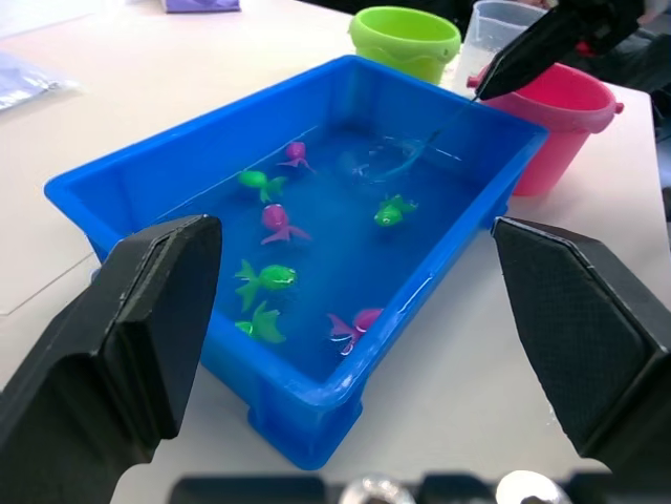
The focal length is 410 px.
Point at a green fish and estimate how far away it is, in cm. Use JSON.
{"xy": [253, 179], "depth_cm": 31.0}
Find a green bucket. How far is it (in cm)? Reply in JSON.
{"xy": [406, 49], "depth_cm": 37.4}
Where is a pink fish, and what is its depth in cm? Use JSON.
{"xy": [274, 217], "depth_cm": 28.2}
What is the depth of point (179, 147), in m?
0.254
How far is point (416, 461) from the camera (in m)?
0.196
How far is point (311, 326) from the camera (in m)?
0.233
